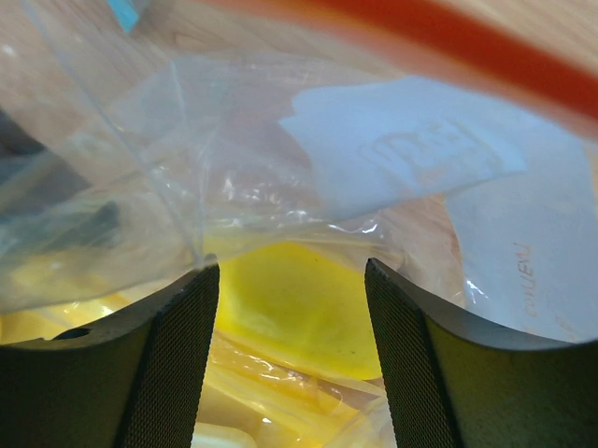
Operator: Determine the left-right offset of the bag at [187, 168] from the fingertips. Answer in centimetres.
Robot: Looks like 6.5 centimetres left.
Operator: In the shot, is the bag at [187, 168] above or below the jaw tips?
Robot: In the shot, the bag at [187, 168] is above the jaw tips.
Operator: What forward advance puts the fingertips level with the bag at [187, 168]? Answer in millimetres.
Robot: About 88 millimetres, forward only.
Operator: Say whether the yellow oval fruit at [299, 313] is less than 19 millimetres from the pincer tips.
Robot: nope
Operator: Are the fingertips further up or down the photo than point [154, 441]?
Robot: The fingertips are further up in the photo.
